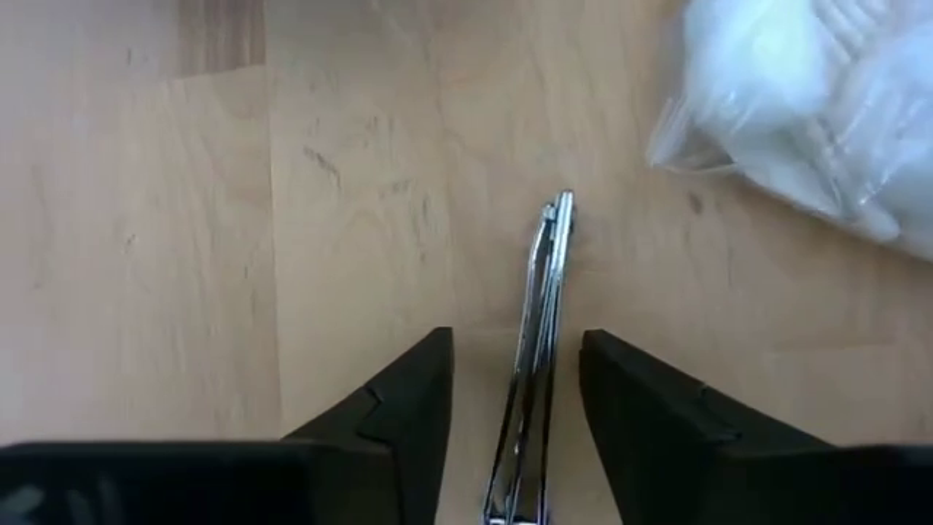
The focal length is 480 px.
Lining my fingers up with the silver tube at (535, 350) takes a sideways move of 5 mm to the right.
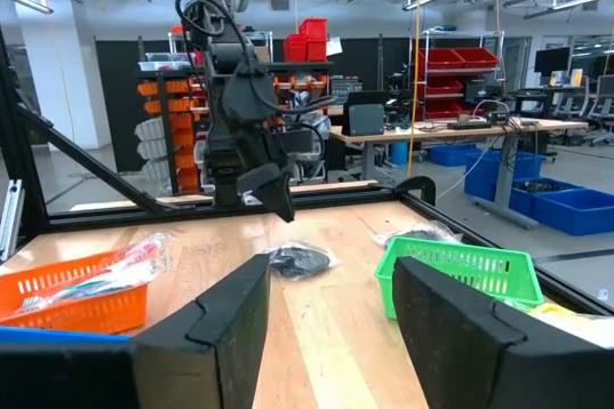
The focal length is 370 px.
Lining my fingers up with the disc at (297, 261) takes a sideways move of 3 mm to the left.
